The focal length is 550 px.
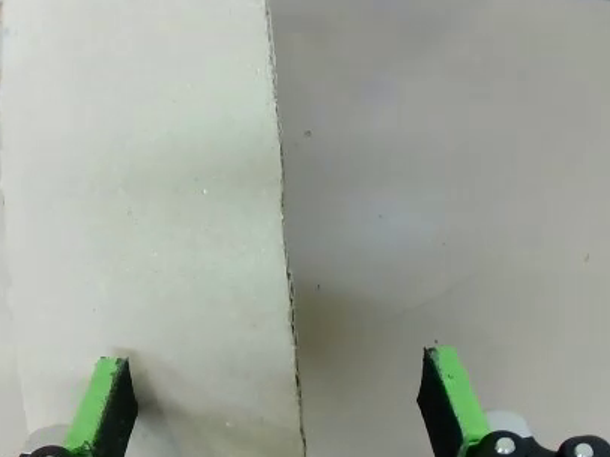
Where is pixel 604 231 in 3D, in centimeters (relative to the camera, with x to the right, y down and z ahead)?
(16.8, 0.2, 27.6)

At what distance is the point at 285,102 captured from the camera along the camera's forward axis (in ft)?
0.912

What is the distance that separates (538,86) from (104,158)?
0.782 ft

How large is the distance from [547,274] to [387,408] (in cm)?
11.1

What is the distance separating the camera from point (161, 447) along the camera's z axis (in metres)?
0.133

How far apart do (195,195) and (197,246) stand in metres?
0.012

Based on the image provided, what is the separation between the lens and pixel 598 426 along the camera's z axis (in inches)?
10.74

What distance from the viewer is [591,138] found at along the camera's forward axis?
27.7 centimetres

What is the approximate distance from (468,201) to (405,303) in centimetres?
6.2

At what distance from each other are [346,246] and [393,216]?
0.093ft

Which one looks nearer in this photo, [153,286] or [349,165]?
[153,286]

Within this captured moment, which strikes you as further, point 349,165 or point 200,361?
point 349,165

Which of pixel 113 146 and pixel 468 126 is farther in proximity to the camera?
pixel 468 126

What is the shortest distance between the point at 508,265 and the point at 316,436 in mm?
134

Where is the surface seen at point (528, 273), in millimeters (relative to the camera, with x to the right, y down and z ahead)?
(119, 24, 275)

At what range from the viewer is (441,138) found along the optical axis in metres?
0.279

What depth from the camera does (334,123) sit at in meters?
0.278

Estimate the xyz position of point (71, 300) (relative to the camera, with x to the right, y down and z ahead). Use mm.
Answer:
(-67, 21, 146)

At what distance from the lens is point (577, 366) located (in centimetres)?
27.4

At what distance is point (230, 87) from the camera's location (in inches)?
4.77

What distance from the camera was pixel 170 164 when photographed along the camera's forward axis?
129mm
